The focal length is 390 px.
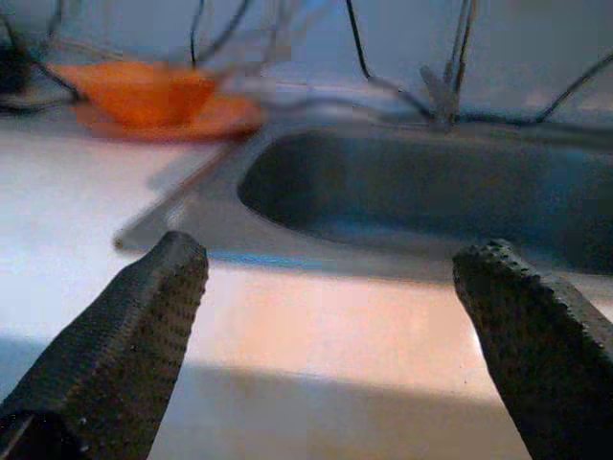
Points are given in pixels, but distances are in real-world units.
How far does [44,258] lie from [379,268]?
0.589 feet

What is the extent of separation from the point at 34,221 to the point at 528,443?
0.905ft

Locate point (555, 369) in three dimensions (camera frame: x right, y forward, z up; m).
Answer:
(0.043, 0.067, -0.025)

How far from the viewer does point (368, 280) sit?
197mm

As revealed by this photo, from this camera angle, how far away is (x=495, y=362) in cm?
8.4

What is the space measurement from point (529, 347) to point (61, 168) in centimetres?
37.5

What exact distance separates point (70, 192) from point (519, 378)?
311 millimetres

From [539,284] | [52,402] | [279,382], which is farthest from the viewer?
[279,382]

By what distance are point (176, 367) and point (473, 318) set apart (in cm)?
6.9

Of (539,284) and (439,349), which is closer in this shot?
(539,284)

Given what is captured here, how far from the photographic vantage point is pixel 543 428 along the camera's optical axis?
71 millimetres

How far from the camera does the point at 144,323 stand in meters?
0.065

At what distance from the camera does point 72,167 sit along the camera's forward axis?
338 mm

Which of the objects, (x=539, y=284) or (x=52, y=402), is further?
(x=539, y=284)

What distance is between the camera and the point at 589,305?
68 mm

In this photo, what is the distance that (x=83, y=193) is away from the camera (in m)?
0.287

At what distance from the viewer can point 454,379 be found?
0.144 meters

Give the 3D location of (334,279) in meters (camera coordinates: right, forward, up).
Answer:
(0.014, 0.198, -0.027)

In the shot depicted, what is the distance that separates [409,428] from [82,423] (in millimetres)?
121

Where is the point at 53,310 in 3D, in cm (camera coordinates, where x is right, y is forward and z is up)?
(-11.3, 16.9, -3.7)

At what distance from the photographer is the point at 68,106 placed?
53.2 cm

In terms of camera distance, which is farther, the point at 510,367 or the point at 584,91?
the point at 584,91

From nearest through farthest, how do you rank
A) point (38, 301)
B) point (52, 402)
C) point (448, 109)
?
point (52, 402)
point (38, 301)
point (448, 109)
